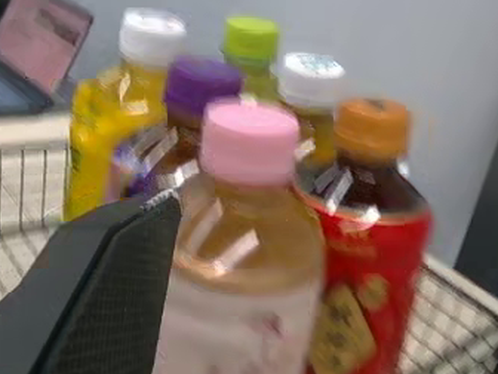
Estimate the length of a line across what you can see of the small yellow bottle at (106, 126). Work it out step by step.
Actual size ≈ 14.1 cm
Edge pixels: (65, 194), (174, 17)
Size in the image = √((174 − 65)² + (194 − 17)²) = 208 px
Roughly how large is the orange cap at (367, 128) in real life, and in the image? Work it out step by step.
Actual size ≈ 2.9 cm
Edge pixels: (335, 126), (408, 131)
Size in the image = √((408 − 335)² + (131 − 126)²) = 73 px
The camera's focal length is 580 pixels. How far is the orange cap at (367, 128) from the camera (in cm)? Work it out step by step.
Depth = focal length × actual size ÷ size in the image = 580 × 2.9 ÷ 73 = 23.0 cm
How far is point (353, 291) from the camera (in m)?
0.229
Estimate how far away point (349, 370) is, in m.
0.243
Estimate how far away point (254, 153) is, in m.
0.183
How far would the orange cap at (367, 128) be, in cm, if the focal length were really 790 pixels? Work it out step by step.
Depth = focal length × actual size ÷ size in the image = 790 × 2.9 ÷ 73 = 31.4 cm
